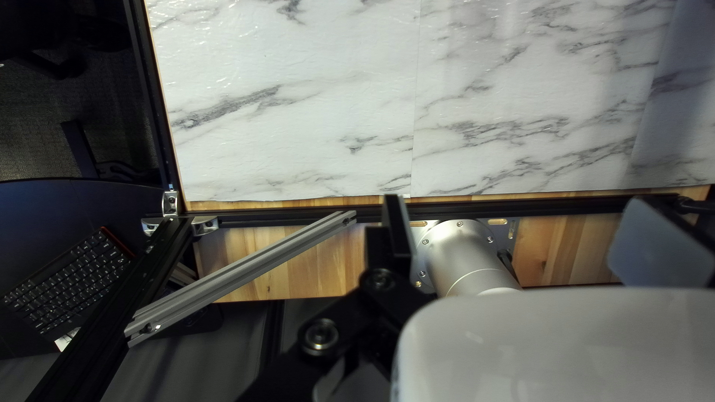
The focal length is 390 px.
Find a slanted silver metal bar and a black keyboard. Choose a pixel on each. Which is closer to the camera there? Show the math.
Slanted silver metal bar: pixel (194, 296), depth ≈ 38.2 cm
Black keyboard: pixel (53, 300), depth ≈ 78.5 cm
Comparison: 38.2 < 78.5
Closer to the camera: slanted silver metal bar
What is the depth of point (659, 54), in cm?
49.4
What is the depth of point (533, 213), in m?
0.563
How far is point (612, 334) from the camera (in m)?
0.068
